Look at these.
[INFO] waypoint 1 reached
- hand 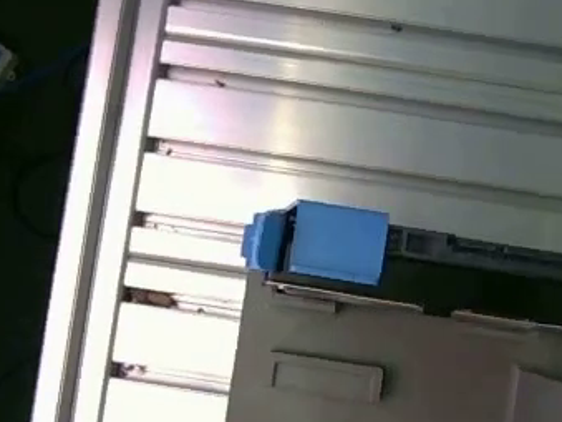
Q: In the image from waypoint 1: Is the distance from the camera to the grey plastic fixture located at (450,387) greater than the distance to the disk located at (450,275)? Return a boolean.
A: True
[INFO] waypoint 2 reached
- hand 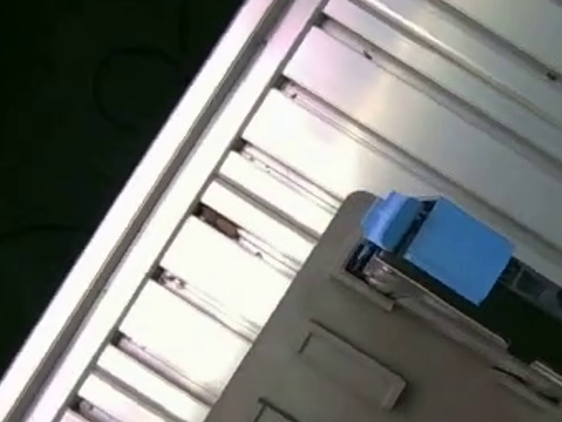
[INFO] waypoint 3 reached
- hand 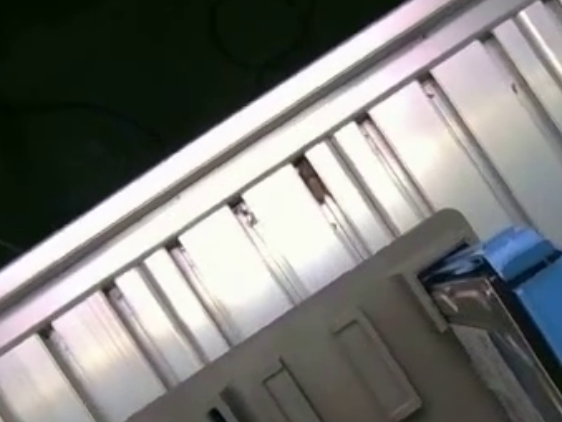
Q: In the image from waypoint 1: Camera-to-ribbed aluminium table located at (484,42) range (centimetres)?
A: 35.0
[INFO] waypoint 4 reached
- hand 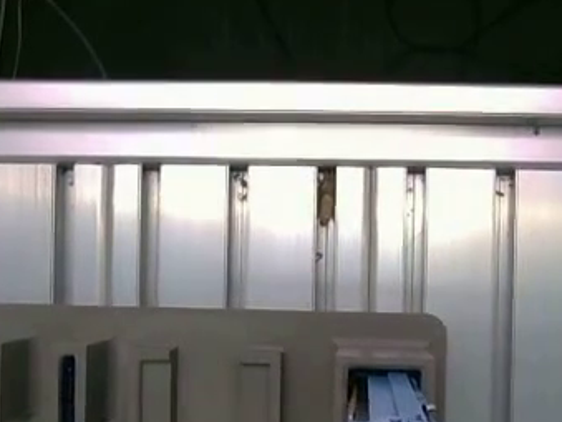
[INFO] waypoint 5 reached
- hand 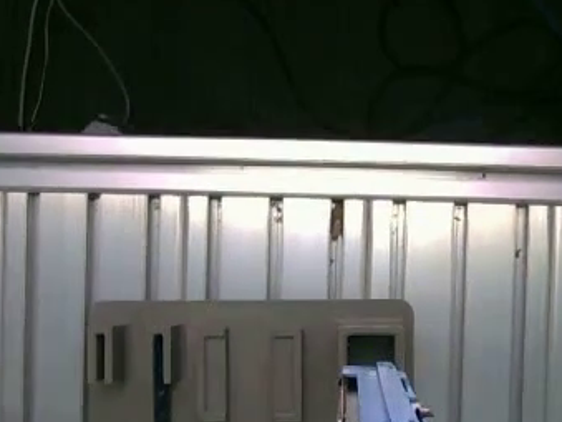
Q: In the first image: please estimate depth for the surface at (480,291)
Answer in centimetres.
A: 18.3
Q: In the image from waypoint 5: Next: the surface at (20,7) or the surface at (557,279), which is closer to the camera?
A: surface at (557,279)
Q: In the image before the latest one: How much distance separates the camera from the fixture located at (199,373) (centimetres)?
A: 28.5
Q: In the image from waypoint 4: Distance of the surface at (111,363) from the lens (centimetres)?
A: 28.8
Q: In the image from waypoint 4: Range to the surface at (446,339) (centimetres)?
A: 28.2
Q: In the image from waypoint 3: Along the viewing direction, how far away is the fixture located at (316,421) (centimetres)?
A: 31.5
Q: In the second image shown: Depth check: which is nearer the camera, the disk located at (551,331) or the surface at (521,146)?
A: disk located at (551,331)
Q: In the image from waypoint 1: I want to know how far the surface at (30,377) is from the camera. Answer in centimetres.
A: 115.9
